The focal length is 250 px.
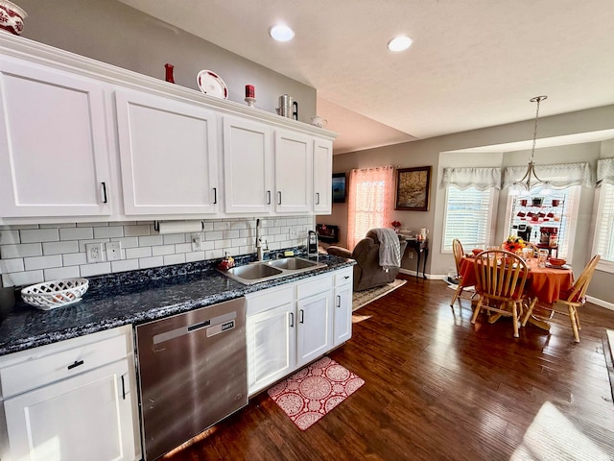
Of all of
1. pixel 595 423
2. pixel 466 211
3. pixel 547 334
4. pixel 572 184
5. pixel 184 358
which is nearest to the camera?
pixel 184 358

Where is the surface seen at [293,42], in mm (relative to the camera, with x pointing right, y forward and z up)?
(-108, 1938, 1462)

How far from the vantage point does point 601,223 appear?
3.59m

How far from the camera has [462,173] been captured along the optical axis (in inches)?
182

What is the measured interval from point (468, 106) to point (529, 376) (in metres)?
3.00

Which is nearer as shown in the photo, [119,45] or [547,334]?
[119,45]

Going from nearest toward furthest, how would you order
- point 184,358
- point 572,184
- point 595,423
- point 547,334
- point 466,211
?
point 184,358, point 595,423, point 547,334, point 572,184, point 466,211

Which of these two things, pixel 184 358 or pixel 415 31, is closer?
pixel 184 358

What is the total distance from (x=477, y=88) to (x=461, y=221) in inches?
109

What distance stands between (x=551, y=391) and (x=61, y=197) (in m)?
3.61

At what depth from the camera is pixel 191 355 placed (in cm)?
145

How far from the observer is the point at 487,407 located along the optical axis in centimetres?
184

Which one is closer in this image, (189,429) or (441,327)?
(189,429)

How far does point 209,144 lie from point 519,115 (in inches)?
160

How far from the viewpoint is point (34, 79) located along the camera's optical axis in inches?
46.2

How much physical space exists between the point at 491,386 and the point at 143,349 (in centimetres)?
258

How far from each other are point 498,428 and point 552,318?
8.16 feet

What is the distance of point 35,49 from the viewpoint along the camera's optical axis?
1146 millimetres

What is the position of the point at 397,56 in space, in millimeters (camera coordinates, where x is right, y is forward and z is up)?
(761, 2088, 1462)

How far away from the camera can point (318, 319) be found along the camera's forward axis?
7.19 ft

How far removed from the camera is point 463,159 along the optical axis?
466 centimetres

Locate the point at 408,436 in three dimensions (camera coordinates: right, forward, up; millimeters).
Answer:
(659, 1619, -1340)

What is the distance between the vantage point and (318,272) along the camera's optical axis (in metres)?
2.12
